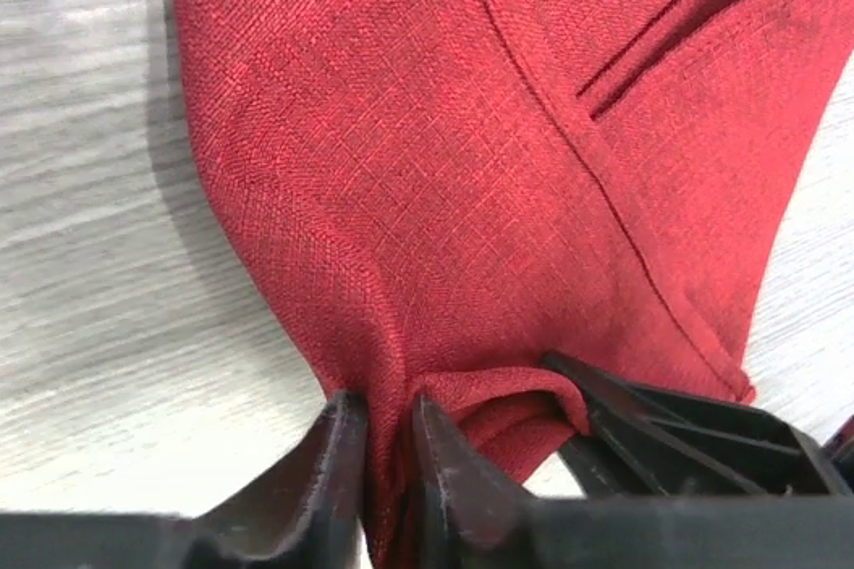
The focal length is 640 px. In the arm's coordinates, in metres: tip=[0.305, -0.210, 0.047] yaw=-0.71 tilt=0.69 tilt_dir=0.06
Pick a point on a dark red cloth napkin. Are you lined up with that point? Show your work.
Dark red cloth napkin: at (484, 154)
Where the gripper would land if lowered vertically: (386, 406)
Error right in the image ≈ 0.048 m
Error up in the image ≈ 0.050 m
Image right, in the arm's axes = (cos(yaw), sin(yaw)) = (cos(-0.71), sin(-0.71)) = (0.758, -0.652)
Image up, in the arm's axes = (-sin(yaw), cos(yaw)) = (0.652, 0.758)
Move = error right · image right + error up · image up = 0.048 · (0.758, -0.652) + 0.050 · (0.652, 0.758) = (0.069, 0.007) m
Goal = tip + move = (0.305, -0.210) + (0.069, 0.007) = (0.374, -0.203) m
Length of the move = √(0.069² + 0.007²) = 0.069 m
Lined up (within 0.02 m)? 0.069 ≥ 0.02, so no
